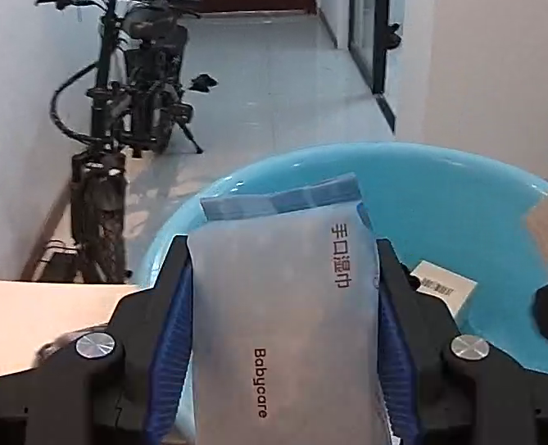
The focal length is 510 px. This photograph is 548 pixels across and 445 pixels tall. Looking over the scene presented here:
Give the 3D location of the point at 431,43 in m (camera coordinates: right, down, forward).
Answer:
(0.455, -0.500, 1.323)

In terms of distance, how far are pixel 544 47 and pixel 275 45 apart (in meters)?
2.12

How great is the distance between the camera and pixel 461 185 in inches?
14.79

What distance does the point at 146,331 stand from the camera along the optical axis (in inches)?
3.53

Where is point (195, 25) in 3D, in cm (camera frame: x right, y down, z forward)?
(-59.9, -146.1, 354.2)

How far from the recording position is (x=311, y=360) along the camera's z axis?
3.91 inches

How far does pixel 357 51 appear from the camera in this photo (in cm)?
280.9

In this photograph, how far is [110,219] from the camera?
1.31 m

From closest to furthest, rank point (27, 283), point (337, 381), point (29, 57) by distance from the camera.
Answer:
1. point (337, 381)
2. point (27, 283)
3. point (29, 57)

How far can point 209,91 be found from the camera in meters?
2.60

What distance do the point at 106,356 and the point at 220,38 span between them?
3494 mm

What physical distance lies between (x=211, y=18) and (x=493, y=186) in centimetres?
373.4

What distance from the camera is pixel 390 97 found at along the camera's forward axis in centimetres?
235.7

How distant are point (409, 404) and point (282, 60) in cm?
303.8

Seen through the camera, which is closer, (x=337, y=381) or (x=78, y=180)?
(x=337, y=381)

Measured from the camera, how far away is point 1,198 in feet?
4.20

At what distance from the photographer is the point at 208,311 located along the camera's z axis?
0.11m

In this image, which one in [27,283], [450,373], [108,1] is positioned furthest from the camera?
[108,1]

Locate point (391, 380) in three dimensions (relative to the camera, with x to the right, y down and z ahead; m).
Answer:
(0.022, 0.031, 0.091)

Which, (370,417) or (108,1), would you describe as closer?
(370,417)

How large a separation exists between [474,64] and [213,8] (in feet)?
9.20

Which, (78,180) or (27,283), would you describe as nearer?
(27,283)

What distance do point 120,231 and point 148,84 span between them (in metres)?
0.55
